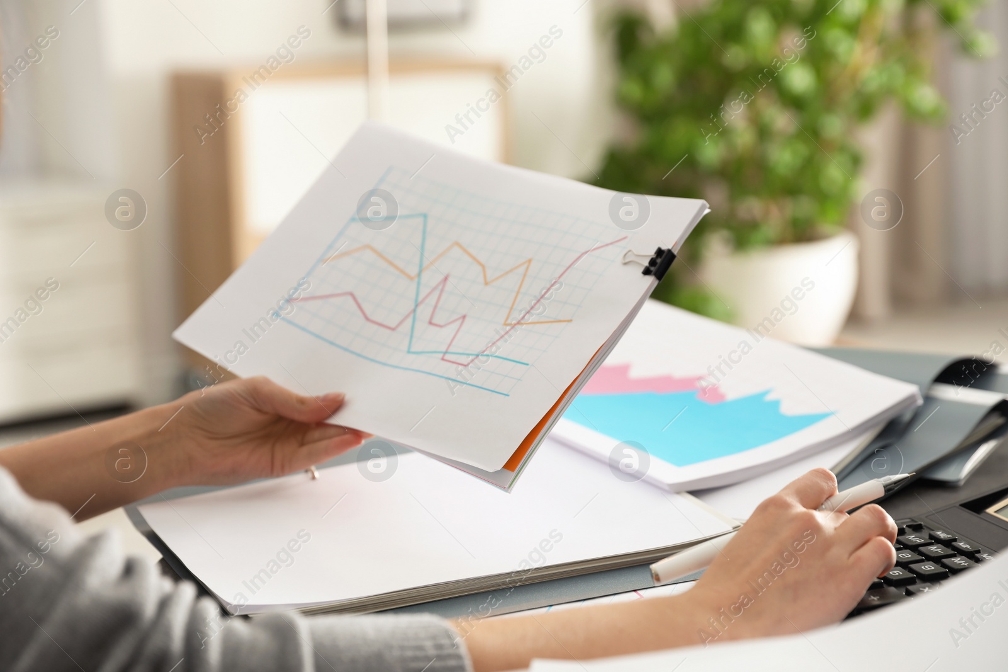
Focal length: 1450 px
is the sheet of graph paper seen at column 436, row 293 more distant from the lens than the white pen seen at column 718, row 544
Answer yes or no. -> yes
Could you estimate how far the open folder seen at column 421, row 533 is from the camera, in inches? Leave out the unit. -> 30.7
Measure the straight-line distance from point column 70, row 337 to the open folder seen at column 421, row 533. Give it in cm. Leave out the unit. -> 169.6
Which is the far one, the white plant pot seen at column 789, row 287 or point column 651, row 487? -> white plant pot seen at column 789, row 287
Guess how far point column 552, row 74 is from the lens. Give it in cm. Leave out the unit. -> 277.8
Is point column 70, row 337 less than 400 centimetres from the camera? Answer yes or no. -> yes
